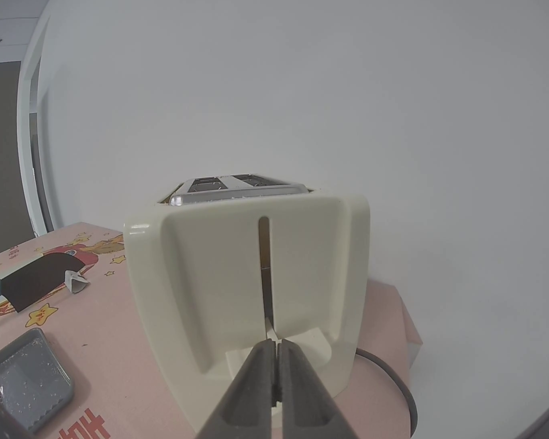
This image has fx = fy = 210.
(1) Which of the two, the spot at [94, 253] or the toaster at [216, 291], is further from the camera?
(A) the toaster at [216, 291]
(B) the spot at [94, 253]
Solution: B
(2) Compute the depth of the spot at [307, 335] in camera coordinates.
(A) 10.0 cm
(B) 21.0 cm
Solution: A
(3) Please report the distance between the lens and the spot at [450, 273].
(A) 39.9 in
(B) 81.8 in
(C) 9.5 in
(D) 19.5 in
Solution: C
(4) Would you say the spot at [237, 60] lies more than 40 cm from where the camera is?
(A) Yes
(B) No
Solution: B
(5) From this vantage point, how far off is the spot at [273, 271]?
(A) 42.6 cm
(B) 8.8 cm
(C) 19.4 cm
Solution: B
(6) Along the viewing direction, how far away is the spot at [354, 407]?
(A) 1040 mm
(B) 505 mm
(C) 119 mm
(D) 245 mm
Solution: C
